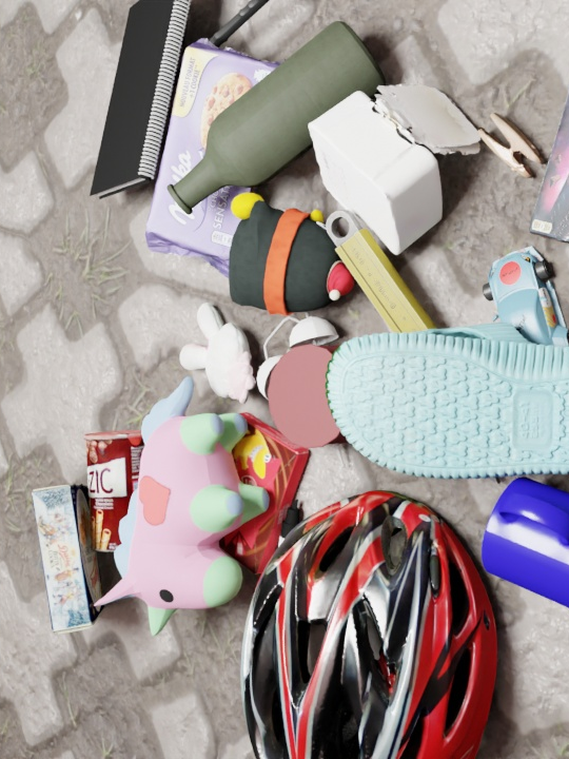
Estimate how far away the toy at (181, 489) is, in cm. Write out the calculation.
Endpoints: (213, 413), (157, 634)
Actual size ≈ 21.7 cm
Apparent size = sqrt((213 - 157)^2 + (634 - 413)^2) = 228 px
Focal length ≈ 970 px
Depth = focal length * actual size / apparent size = 970 * 21.7 / 228 = 92.3 cm
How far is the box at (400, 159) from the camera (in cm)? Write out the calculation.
Endpoints: (340, 101), (440, 221)
Actual size ≈ 12.8 cm
Apparent size = sqrt((440 - 340)^2 + (221 - 101)^2) = 156 px
Depth = focal length * actual size / apparent size = 970 * 12.8 / 156 = 79.6 cm
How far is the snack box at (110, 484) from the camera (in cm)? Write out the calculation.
Endpoints: (110, 432), (113, 551)
Actual size ≈ 12.5 cm
Apparent size = sqrt((113 - 110)^2 + (551 - 432)^2) = 119 px
Depth = focal length * actual size / apparent size = 970 * 12.5 / 119 = 101.9 cm
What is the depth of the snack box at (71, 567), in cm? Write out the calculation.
Endpoints: (58, 485), (79, 630)
Actual size ≈ 15.6 cm
Apparent size = sqrt((79 - 58)^2 + (630 - 485)^2) = 147 px
Depth = focal length * actual size / apparent size = 970 * 15.6 / 147 = 102.9 cm
